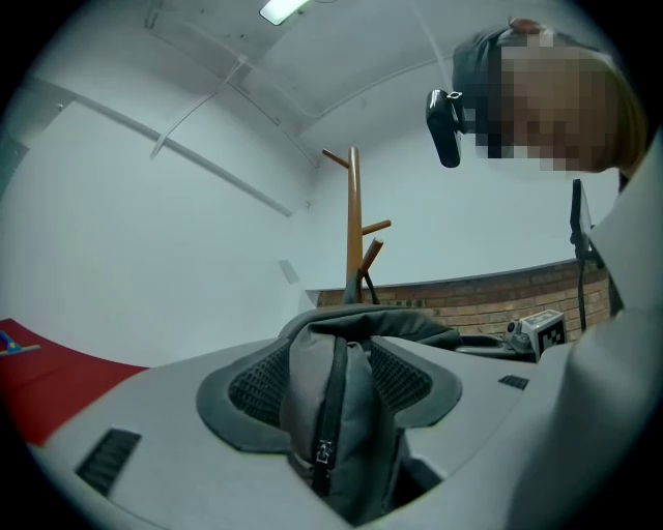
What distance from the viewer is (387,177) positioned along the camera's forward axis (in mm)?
1164

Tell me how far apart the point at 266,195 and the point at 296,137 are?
0.955m

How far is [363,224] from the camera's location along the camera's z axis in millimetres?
1208

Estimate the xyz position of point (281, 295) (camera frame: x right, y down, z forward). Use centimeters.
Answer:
(-44.2, 28.6, 133.3)

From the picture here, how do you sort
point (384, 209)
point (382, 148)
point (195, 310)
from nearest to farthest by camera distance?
point (195, 310), point (384, 209), point (382, 148)

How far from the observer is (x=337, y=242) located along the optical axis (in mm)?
1321

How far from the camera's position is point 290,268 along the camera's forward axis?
133.3cm

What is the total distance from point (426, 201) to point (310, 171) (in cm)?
141.9

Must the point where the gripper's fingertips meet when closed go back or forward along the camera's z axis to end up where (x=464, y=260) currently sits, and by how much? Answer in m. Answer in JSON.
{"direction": "forward", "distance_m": 0.608}

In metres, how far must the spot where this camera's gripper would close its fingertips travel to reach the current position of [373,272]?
0.982

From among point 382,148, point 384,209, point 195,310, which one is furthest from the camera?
point 382,148

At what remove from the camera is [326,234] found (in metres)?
1.417

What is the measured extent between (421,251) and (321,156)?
176.9 cm

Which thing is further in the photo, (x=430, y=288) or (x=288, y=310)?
(x=288, y=310)

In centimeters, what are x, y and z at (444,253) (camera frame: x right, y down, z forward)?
(66.0, -5.9, 79.6)

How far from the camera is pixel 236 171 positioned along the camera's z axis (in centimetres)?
105.0

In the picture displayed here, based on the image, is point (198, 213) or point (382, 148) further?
point (382, 148)

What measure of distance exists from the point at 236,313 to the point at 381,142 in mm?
1992

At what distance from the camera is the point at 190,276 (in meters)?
0.790

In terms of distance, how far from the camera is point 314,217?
159.8 centimetres

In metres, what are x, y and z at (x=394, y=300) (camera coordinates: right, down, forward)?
(0.426, 0.255, 1.008)

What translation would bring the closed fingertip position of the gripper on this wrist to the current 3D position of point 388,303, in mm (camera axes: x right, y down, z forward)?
(388, 227, 915)

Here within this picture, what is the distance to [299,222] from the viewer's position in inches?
61.94

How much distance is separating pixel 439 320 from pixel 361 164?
4.929 ft

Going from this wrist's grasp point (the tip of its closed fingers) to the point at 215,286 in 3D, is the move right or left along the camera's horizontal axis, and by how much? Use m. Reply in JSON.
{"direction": "left", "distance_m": 0.790}

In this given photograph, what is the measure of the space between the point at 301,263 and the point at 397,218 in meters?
0.942
